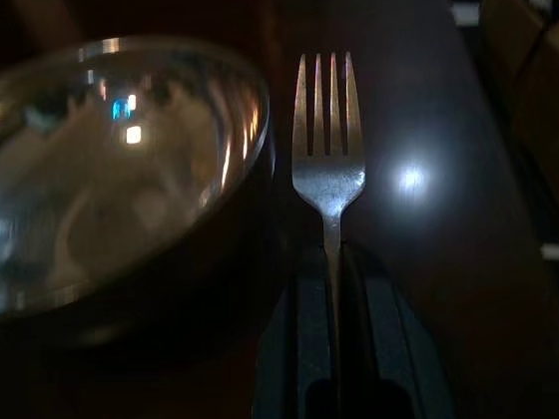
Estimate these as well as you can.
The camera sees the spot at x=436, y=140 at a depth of 0.211 m.
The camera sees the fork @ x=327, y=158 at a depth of 0.131 m.
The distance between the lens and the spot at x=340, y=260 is 0.102 m.
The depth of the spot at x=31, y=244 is 0.174 m.
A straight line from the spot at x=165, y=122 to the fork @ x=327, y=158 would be 0.098 m long.
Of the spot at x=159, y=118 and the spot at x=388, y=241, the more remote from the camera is the spot at x=159, y=118.
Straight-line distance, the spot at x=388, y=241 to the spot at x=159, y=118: 0.121 m.
